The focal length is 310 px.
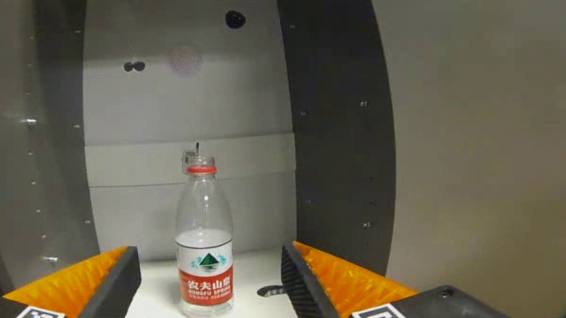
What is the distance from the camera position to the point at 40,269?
0.657 feet

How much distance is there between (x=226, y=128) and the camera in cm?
49.2

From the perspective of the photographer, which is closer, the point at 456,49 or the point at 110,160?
the point at 456,49

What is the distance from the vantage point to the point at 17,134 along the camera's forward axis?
18.4cm

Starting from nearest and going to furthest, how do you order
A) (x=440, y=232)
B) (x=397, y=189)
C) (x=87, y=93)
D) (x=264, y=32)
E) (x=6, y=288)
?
1. (x=6, y=288)
2. (x=440, y=232)
3. (x=397, y=189)
4. (x=87, y=93)
5. (x=264, y=32)

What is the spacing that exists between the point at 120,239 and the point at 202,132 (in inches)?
9.93

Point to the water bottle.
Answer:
(204, 253)

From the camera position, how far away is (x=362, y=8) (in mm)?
288

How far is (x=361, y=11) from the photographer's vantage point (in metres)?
0.293

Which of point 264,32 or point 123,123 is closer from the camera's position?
point 123,123

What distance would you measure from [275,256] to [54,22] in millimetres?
535

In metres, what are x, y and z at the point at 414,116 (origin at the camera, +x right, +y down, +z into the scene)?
(0.122, -0.037, 0.258)

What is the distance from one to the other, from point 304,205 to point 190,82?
0.306 m

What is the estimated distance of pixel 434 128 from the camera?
237 millimetres

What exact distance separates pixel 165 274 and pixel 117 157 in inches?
9.07

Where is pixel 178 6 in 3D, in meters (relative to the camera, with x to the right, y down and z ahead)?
(-0.171, -0.297, 0.434)

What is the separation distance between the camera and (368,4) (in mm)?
275

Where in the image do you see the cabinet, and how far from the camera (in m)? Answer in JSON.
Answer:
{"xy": [22, 139], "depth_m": 0.194}

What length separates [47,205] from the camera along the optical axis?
0.244m
